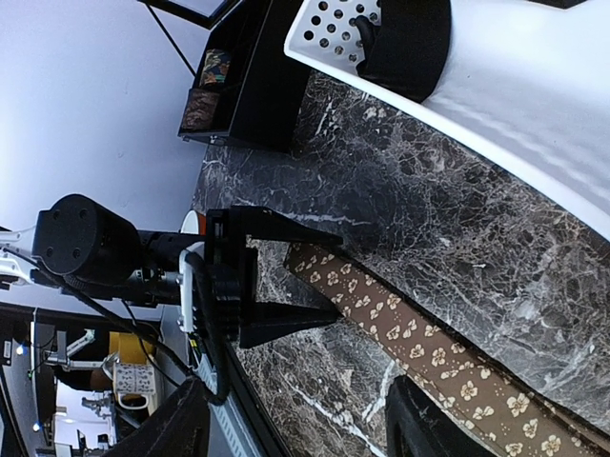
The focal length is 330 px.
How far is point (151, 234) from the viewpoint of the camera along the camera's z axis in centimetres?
25.6

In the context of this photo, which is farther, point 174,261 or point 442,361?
point 174,261

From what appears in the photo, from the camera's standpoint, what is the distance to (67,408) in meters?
2.614

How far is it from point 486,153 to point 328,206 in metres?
0.209

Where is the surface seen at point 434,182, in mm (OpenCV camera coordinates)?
(94, -32, 206)

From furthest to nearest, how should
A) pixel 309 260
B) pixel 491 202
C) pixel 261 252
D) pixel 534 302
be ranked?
pixel 261 252 → pixel 309 260 → pixel 491 202 → pixel 534 302

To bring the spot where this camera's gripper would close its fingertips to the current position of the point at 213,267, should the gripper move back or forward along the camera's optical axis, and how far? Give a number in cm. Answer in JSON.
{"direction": "forward", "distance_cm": 8.5}

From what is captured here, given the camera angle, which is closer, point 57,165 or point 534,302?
point 534,302

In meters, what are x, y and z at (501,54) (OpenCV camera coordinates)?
(0.134, -0.113, 0.162)

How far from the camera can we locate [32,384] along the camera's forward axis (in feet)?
2.191

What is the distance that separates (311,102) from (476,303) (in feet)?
0.917

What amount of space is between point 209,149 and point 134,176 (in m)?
0.188

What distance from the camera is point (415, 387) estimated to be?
0.264 ft

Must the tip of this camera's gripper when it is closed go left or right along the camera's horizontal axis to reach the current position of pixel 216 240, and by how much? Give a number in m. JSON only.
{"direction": "left", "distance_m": 0.057}

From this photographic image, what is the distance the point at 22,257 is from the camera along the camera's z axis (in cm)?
24.9

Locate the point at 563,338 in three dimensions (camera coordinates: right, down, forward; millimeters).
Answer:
(134, 55, 119)

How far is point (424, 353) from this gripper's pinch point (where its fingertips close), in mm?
121

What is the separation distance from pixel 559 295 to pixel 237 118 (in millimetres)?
329

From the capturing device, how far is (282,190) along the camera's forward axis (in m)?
0.376

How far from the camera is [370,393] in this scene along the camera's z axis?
22.0 cm

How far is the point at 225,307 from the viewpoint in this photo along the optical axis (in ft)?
0.530

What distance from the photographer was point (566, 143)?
5.00 inches

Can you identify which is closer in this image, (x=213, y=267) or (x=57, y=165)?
(x=213, y=267)

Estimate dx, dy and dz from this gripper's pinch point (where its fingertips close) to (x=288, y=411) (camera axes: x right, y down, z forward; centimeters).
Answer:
(-0.8, 13.5, 20.6)

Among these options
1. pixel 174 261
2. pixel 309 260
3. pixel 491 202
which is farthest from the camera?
pixel 309 260

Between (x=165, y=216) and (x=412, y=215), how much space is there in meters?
0.659

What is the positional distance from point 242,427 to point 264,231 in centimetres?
29.2
